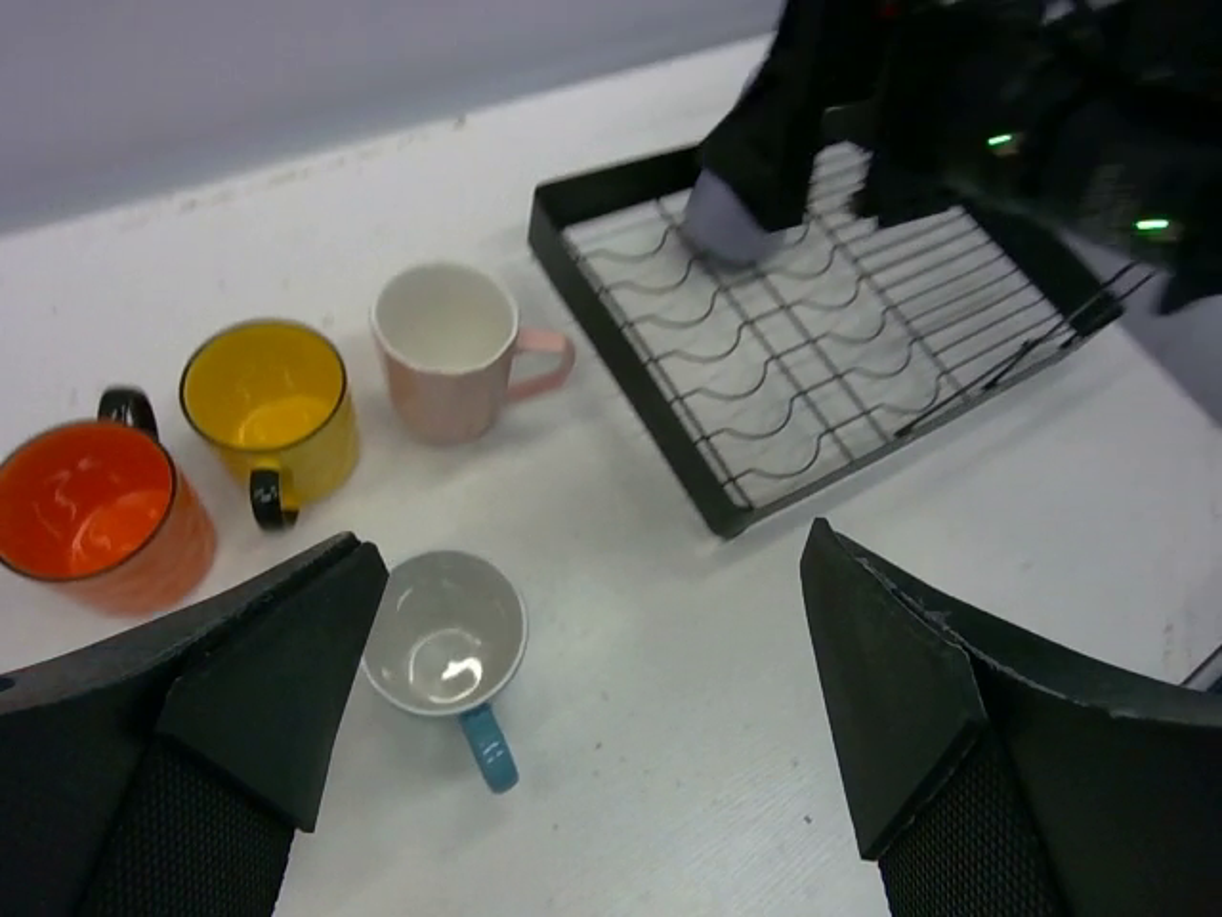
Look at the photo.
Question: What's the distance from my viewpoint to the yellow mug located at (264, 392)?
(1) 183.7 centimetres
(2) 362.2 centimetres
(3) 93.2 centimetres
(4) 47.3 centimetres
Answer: 4

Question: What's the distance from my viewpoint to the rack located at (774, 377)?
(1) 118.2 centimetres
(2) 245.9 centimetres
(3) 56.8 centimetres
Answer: 3

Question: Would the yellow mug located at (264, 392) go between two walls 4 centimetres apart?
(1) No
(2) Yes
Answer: 1

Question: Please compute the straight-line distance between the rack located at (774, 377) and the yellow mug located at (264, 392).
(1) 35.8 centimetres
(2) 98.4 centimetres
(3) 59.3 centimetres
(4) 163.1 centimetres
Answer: 1

